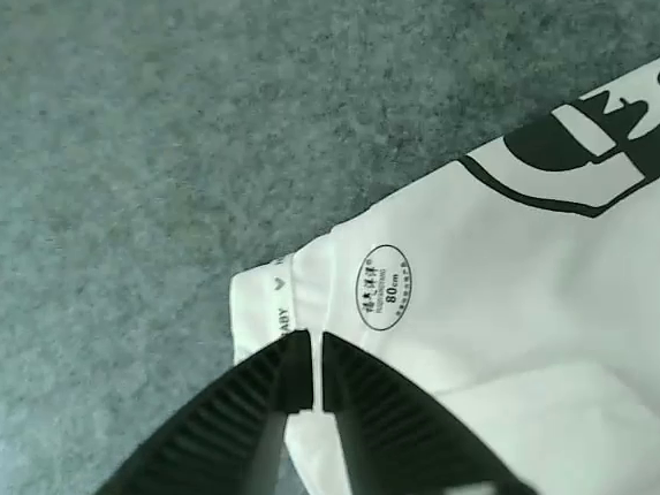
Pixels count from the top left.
How far away from the viewer does the spot at pixel (142,128) sit?
(a) 620 millimetres (b) 373 millimetres (c) 224 millimetres (d) 135 millimetres
c
Give the depth of the spot at pixel (263,215) relative to the camera.
(a) 52 millimetres (b) 106 millimetres (c) 218 millimetres
c
how much further back is the spot at pixel (107,416) compared to the spot at pixel (175,425)
(a) 38 millimetres (b) 21 millimetres (c) 120 millimetres (d) 67 millimetres
c
How far back from the lens is the spot at pixel (393,177)?
(a) 210 millimetres (b) 406 millimetres (c) 782 millimetres
a
please estimate depth for the spot at pixel (69,418)
(a) 220 millimetres (b) 341 millimetres (c) 529 millimetres (d) 142 millimetres
a
